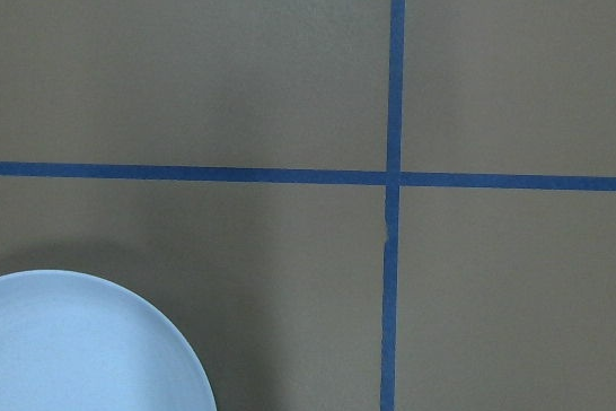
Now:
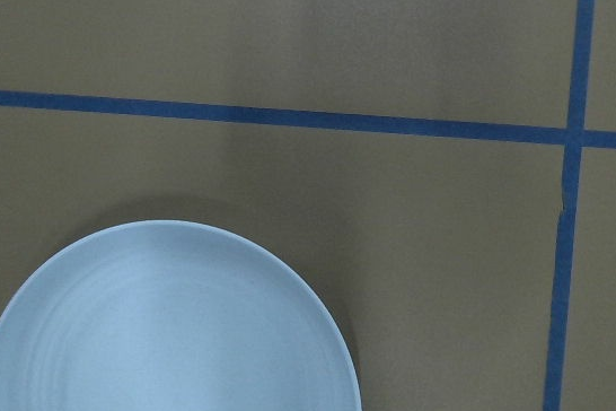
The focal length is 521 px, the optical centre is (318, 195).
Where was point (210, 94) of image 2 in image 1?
[84, 155]
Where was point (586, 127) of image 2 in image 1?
[402, 169]
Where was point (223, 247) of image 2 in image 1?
[97, 289]
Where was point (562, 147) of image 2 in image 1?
[384, 187]
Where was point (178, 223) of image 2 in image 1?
[55, 270]
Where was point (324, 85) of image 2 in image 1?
[183, 143]
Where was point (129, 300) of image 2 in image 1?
[18, 341]
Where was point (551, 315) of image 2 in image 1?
[382, 328]
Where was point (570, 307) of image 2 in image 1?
[398, 320]
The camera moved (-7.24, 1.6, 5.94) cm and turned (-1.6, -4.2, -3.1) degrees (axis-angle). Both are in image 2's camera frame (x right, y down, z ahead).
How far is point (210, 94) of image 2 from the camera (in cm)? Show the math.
Same point in image 1: (84, 155)
Lens distortion: small
With the camera's turn undone = (84, 155) rotated by (1.6, 4.2, 3.1) degrees = (131, 130)
Parallax in x = 131 − 210 = -79 px
Pixels from centre = 131 − 318 = -187 px
Depth = (focal length × move right − pixels from centre × move ahead) ÷ parallax = (521 × (-7.24) − (-187) × 5.94) ÷ (-79) = (-3772.04 − (-1110.78)) ÷ (-79) = -2661.26 ÷ (-79) = 33.7 cm
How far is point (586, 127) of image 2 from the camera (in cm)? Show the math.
Same point in image 1: (402, 169)
Lens distortion: small
With the camera's turn undone = (402, 169) rotated by (1.6, 4.2, 3.1) degrees = (444, 160)
Parallax in x = 444 − 586 = -142 px
Pixels from centre = 444 − 318 = 126 px
Depth = (focal length × move right − pixels from centre × move ahead) ÷ parallax = (521 × (-7.24) − 126 × 5.94) ÷ (-142) = (-3772.04 − 748.44) ÷ (-142) = -4520.48 ÷ (-142) = 31.8 cm
